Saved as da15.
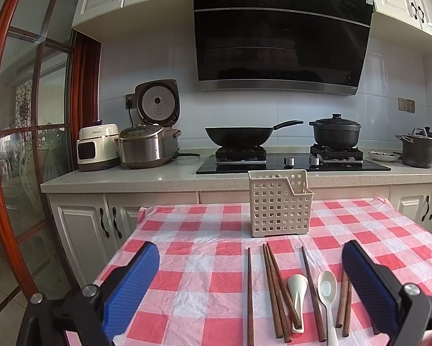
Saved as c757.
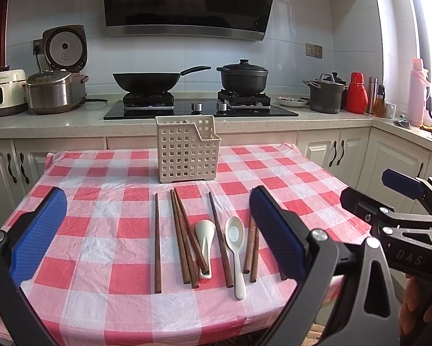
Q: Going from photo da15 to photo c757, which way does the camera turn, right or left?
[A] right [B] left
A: A
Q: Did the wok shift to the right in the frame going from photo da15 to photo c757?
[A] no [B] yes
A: A
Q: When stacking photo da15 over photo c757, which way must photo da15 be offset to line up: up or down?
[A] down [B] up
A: B
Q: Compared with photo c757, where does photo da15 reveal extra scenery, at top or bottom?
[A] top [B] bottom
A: A
